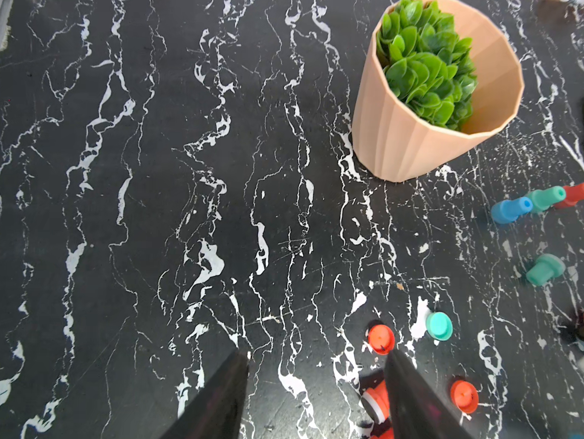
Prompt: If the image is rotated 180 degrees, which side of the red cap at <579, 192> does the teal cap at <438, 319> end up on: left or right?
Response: right

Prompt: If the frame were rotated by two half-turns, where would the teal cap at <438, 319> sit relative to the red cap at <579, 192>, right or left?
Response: left

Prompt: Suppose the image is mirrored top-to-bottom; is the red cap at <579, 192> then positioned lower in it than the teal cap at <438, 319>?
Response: yes

